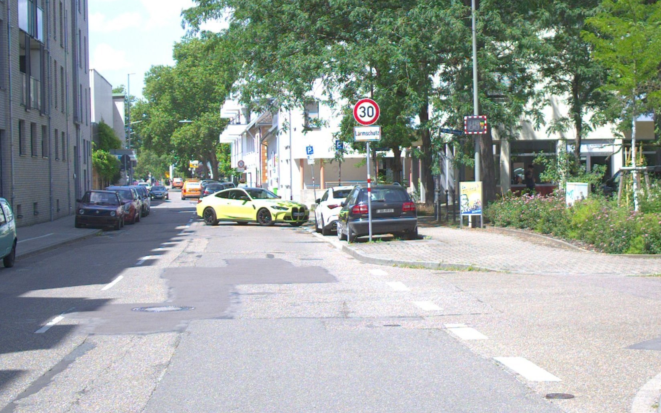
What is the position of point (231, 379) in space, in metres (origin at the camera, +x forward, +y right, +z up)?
(10.66, -0.77, -1.33)

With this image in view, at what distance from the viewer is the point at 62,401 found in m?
9.90

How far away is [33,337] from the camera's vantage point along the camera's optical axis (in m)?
14.1

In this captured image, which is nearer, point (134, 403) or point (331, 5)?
point (134, 403)

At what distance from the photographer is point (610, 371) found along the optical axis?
1101 cm

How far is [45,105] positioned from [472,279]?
3270 cm

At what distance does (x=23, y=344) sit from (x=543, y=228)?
70.4 feet

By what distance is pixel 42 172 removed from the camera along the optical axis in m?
50.3

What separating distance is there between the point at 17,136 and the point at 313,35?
10.7 metres

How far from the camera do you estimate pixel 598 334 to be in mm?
13703

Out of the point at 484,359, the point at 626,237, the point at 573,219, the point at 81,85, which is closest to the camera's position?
the point at 484,359

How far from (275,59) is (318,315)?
32.2 m

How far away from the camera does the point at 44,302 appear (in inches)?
727

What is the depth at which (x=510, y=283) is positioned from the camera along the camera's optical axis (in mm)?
20234

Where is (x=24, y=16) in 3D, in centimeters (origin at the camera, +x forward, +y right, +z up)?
(4690, -1042, 644)

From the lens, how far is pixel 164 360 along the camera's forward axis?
12.0m

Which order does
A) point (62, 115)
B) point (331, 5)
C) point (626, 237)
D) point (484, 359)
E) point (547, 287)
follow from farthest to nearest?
point (62, 115), point (331, 5), point (626, 237), point (547, 287), point (484, 359)

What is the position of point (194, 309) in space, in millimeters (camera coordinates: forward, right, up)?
(16601, -1640, -1241)

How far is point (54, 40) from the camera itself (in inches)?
2092

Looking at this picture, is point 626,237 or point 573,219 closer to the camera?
point 626,237

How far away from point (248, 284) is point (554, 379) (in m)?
10.6

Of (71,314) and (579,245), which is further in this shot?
(579,245)

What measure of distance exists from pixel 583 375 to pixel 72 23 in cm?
5152
